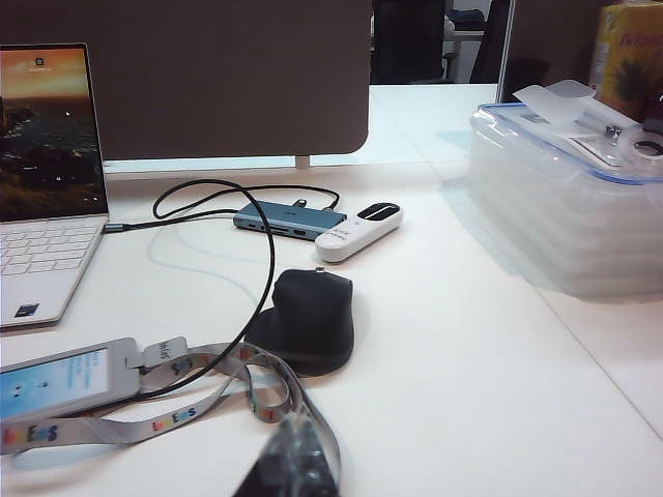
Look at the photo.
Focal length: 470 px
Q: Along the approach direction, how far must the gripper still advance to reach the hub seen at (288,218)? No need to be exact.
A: 41cm
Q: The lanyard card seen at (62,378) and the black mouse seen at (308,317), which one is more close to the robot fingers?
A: the black mouse
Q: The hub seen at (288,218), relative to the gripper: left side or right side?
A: left
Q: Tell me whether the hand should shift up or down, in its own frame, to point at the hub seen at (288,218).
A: down
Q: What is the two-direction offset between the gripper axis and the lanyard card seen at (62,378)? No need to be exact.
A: 18cm to the left and 16cm down
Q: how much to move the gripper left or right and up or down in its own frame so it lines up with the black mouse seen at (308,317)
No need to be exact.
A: 2cm to the left and 14cm down
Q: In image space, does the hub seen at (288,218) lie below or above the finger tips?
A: above
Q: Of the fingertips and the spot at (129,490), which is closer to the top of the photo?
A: the fingertips
